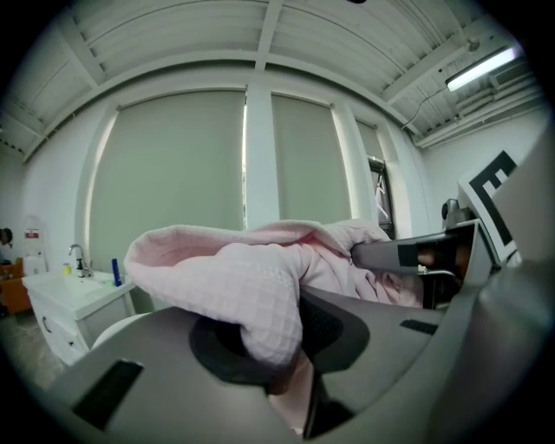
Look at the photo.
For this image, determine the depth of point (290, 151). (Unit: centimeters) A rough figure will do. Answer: 106 cm
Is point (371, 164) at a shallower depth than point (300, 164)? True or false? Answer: false
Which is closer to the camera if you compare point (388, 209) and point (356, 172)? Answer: point (356, 172)
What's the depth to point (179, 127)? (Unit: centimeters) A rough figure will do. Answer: 82 cm
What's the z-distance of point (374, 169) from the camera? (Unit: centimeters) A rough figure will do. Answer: 149 cm
